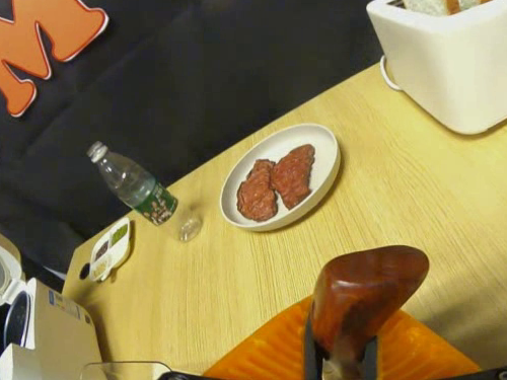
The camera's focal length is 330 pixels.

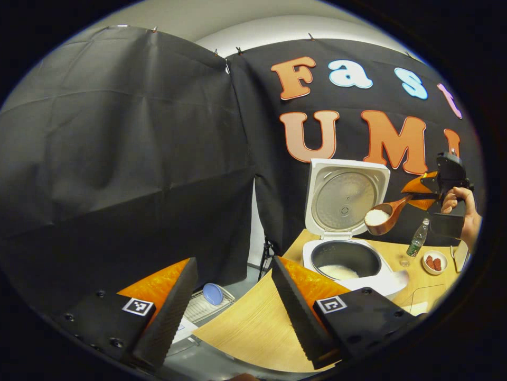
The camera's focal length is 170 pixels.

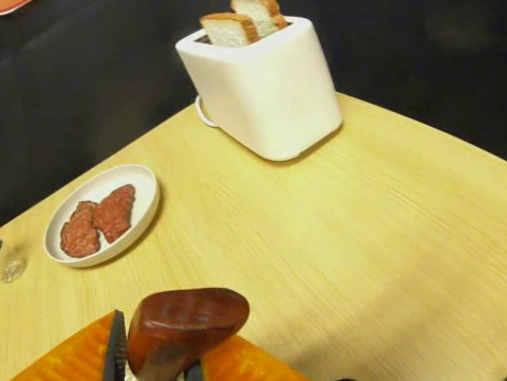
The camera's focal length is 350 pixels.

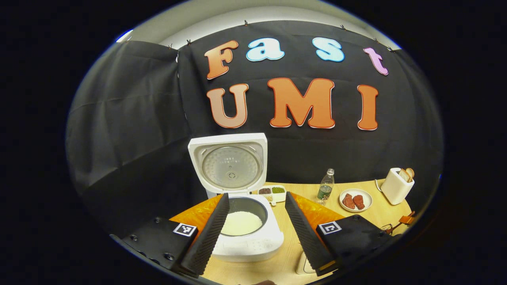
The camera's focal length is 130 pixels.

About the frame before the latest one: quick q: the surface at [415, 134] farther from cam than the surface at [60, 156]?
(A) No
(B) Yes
A
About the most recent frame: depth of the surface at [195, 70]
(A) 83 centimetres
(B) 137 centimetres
A
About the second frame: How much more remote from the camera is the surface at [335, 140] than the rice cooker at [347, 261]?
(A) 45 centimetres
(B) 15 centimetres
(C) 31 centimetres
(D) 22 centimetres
C
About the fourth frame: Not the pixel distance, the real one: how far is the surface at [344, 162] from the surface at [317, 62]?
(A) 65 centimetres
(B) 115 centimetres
A
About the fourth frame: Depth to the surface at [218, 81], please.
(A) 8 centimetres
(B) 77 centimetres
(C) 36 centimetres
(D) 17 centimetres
B
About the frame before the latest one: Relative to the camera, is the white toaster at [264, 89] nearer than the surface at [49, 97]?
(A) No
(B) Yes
B
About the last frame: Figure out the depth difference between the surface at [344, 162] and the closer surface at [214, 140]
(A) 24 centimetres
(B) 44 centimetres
A
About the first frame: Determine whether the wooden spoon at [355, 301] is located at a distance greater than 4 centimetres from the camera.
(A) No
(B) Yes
B
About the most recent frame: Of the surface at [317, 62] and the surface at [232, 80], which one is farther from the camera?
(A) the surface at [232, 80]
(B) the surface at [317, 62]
A
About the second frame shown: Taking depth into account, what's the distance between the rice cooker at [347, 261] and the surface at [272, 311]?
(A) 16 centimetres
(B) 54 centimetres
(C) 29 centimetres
C
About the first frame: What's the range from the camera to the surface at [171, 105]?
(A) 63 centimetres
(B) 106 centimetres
A
